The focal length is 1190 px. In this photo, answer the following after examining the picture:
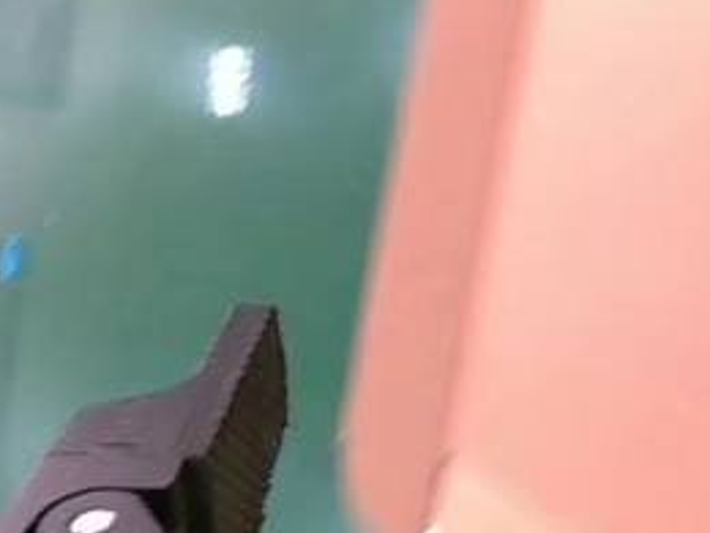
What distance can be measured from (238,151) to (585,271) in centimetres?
23.6

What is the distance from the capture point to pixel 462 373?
41.9 cm

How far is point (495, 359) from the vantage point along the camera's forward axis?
399 mm

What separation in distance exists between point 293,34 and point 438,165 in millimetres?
137

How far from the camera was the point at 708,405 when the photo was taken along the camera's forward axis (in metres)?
0.309

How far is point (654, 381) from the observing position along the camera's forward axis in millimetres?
332

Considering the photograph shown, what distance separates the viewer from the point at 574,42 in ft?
1.246

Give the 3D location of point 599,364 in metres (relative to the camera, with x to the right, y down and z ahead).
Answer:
(0.075, 0.030, 0.355)

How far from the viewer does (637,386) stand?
33.9 centimetres

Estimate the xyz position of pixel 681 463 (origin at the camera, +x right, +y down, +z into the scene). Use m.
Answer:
(0.090, 0.054, 0.317)

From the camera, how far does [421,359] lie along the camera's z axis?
1.428ft

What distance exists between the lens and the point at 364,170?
1.599ft

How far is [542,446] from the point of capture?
0.375 m

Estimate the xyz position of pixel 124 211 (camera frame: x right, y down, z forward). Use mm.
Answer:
(-116, -28, 641)
